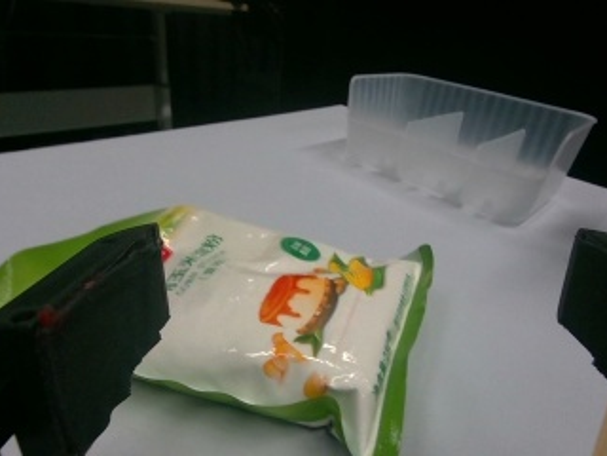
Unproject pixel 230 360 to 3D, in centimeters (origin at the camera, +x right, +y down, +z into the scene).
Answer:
(-3.0, 5.6, 17.5)

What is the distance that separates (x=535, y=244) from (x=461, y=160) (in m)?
0.100

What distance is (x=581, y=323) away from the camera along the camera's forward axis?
0.265ft

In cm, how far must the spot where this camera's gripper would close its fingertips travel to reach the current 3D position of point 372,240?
22.3

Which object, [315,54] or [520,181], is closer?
[520,181]

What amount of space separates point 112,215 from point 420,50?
92.8cm

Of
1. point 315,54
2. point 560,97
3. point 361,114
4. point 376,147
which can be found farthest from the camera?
point 315,54

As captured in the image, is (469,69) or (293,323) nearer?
(293,323)

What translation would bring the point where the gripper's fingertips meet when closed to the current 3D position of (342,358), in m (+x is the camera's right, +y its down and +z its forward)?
(0.001, 0.047, 0.058)

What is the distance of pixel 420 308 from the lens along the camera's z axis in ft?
0.718

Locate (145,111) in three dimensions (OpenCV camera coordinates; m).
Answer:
(-0.688, -0.509, 1.830)

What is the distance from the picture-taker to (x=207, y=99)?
8.191 feet

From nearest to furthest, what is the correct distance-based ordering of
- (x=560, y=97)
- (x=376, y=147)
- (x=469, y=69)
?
(x=376, y=147) → (x=560, y=97) → (x=469, y=69)

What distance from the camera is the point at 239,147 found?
49.8 centimetres

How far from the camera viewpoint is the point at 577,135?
366mm

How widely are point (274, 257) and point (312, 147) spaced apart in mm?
311

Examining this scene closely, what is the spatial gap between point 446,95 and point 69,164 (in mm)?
430

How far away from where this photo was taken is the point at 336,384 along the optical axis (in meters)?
0.162

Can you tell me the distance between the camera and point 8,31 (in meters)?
1.546

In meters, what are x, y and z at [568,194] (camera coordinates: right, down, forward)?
(0.311, -0.039, 0.465)

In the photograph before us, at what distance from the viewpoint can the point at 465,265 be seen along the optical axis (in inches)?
12.30

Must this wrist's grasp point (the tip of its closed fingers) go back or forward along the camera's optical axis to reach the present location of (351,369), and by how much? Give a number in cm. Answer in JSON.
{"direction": "forward", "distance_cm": 5.3}

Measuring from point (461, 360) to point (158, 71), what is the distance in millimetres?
1813

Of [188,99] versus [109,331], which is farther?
[188,99]

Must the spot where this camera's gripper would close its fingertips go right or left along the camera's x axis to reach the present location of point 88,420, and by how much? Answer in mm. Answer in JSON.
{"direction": "left", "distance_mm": 48}

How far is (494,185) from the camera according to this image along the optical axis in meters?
0.367

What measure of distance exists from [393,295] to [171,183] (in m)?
0.257
